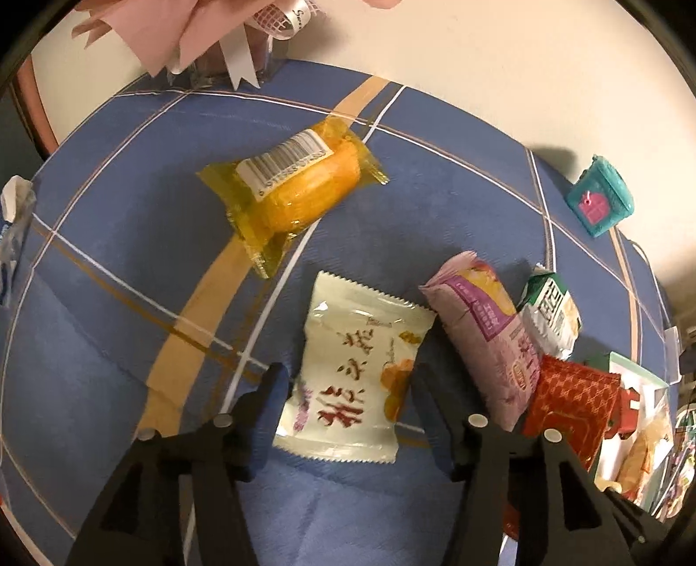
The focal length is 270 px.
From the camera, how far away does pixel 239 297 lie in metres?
0.138

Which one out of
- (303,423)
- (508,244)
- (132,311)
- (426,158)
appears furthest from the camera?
(426,158)

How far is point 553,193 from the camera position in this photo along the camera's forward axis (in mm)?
253

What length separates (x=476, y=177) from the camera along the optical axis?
21.9 cm

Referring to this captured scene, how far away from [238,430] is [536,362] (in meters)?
0.154

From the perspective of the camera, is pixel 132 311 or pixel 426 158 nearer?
pixel 132 311

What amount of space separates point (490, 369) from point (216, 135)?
267 millimetres

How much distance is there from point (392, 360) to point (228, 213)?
112 millimetres

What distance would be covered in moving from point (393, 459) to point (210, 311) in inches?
4.78

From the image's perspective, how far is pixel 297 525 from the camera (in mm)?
93

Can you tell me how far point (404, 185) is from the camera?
0.194 meters

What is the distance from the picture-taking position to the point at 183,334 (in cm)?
12.4

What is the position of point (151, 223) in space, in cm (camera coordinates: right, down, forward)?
(-13.6, -4.4, 14.8)

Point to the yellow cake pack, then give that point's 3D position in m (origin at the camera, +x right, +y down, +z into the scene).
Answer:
[292, 191], at (-0.028, -0.047, 0.131)

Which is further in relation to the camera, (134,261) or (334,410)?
(134,261)

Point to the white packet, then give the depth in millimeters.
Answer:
[358,381], 110 millimeters

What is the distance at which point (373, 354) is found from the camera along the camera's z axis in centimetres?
11.5

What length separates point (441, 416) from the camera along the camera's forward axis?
0.077 meters

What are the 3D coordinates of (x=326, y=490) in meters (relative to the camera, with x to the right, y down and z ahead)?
(-0.011, 0.102, 0.105)
